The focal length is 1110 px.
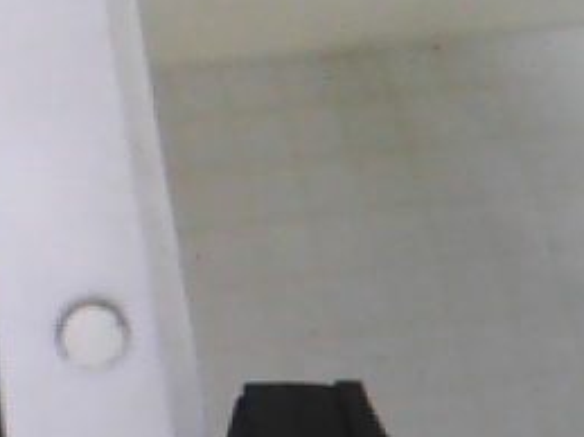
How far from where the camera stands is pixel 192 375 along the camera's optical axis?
0.10 m

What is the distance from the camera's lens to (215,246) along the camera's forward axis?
32.9 centimetres

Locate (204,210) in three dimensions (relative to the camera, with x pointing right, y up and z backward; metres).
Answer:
(-0.026, 0.002, -0.332)

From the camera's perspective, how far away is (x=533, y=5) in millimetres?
349

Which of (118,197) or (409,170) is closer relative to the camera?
(118,197)

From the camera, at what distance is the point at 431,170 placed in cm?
34.4

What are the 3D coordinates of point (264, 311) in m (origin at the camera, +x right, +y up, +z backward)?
(-0.008, -0.026, -0.317)

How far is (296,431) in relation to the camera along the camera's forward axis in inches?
4.10

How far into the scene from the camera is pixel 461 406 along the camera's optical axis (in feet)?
1.03

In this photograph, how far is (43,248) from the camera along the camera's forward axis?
0.328 feet

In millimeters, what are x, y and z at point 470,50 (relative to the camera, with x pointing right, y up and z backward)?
(55, 52, -357)

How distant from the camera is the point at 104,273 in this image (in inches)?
3.95

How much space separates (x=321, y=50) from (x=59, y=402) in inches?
10.29

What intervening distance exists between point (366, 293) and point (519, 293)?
4.4 centimetres

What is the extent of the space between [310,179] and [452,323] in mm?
58

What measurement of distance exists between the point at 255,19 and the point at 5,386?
235mm

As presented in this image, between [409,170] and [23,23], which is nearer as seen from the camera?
[23,23]

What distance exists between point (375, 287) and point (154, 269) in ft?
0.74

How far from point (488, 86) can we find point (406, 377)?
9.7 cm

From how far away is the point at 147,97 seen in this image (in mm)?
115
